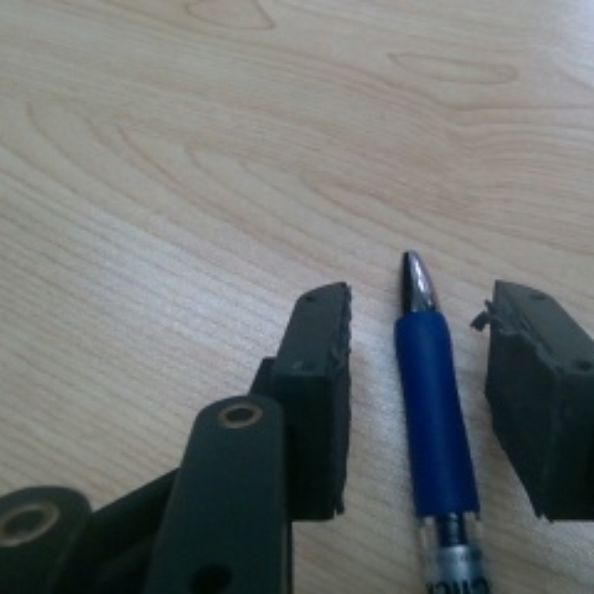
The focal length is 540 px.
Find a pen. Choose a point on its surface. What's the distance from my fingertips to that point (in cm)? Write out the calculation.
Where the fingertips would meet: pixel (417, 327), depth ≈ 11.2 cm
Pen: pixel (439, 454), depth ≈ 9.8 cm
Forward = object depth − fingertip depth = 9.8 − 11.2 = -1.4 cm
Right of the fingertips ≈ 0.3 cm
Down from the fingertips ≈ 2.2 cm
Straight-line distance = √(forward² + right² + down²) = √((-1.4)² + 0.3² + 2.2²) = 2.6 cm
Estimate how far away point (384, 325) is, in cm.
12.0
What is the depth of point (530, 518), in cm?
10.2
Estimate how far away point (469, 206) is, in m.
0.131
